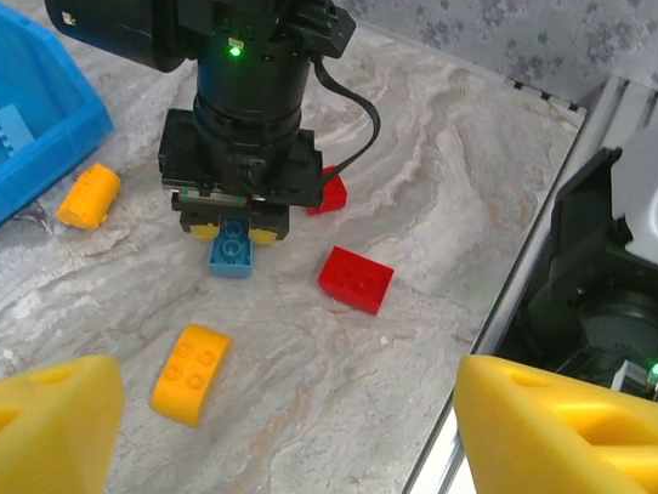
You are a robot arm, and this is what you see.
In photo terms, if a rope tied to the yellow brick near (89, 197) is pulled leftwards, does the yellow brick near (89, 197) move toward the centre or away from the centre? away from the centre
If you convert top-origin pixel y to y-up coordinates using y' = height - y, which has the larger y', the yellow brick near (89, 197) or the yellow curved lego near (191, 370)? the yellow brick
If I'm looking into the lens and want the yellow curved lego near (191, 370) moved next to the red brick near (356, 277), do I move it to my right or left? left
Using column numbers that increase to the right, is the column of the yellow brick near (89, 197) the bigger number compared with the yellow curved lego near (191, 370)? no
